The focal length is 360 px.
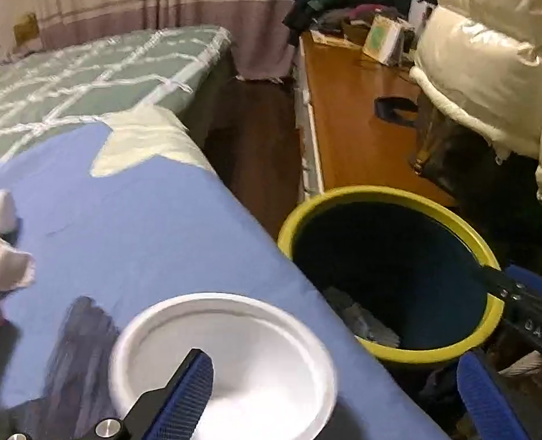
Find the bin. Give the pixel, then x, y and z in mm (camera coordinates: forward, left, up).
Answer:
[450, 351], at (245, -142, -104)

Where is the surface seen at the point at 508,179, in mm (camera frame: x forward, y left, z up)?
(373, -291, 59)

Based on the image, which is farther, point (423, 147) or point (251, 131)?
point (251, 131)

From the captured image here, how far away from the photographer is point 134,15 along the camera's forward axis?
2.43 m

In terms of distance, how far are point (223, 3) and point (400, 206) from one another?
2665 mm

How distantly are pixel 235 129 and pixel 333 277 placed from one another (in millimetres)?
1966

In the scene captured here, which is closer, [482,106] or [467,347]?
[467,347]

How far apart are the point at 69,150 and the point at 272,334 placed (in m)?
0.33

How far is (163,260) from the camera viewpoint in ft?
0.84

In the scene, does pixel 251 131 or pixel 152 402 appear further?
pixel 251 131

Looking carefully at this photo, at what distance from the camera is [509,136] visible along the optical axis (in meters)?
0.31

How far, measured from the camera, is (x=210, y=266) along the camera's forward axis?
254 millimetres

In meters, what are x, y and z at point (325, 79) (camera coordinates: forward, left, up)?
(1.151, -0.170, 0.487)

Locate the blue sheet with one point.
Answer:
(149,241)

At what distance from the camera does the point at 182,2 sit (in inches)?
94.20

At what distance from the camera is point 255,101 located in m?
2.59

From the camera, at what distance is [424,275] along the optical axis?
424 mm

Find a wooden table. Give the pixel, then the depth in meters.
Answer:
(363, 125), 0.855 meters

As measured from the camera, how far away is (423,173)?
66.8 cm

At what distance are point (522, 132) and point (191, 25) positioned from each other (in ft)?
9.21
